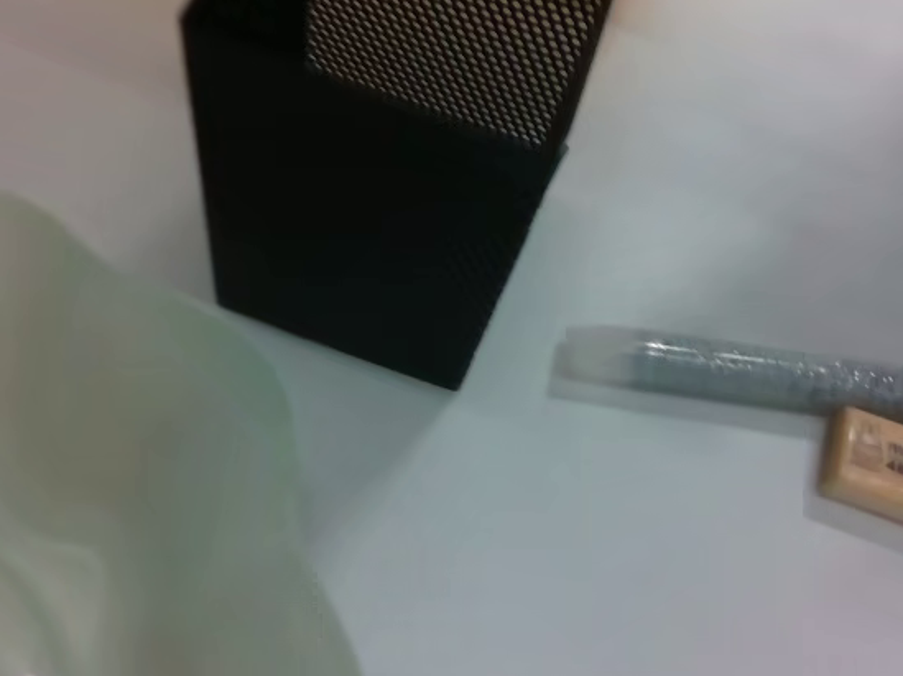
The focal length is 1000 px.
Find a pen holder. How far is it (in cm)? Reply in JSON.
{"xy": [382, 198], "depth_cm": 20.1}
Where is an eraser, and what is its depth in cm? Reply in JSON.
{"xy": [875, 458], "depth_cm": 25.7}
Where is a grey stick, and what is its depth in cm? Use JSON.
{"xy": [736, 367], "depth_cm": 26.6}
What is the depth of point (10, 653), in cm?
23.1
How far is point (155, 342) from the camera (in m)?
0.215
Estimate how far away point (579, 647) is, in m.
0.243
